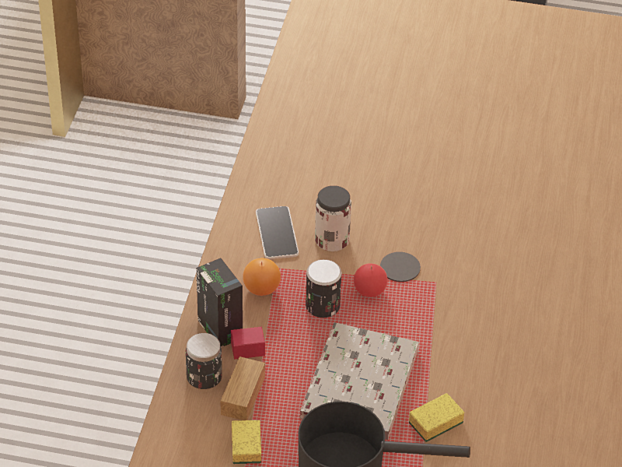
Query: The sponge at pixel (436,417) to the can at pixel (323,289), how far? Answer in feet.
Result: approximately 1.2 ft
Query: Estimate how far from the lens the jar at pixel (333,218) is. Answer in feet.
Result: approximately 13.0 ft
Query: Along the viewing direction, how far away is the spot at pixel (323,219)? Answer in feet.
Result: approximately 13.1 ft
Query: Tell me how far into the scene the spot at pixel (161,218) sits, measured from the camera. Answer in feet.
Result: approximately 17.7 ft
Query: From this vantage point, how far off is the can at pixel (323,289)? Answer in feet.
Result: approximately 12.6 ft
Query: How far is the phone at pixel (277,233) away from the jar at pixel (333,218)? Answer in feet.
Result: approximately 0.5 ft
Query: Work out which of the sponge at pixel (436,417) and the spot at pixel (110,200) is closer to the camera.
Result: the sponge at pixel (436,417)
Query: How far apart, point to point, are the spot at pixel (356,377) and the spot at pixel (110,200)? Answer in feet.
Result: approximately 6.1 ft
